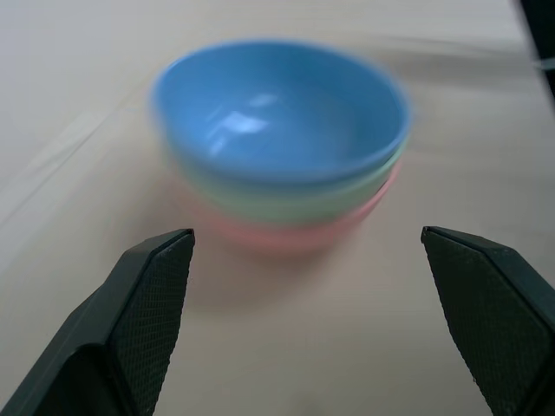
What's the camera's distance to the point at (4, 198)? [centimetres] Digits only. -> 26.2
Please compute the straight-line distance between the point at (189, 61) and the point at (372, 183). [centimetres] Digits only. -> 13.9
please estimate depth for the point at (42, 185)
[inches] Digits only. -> 10.6
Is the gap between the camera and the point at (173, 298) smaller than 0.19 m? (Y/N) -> Y
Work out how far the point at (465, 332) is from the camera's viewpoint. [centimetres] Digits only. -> 8.0
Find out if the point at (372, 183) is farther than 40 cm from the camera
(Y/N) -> N
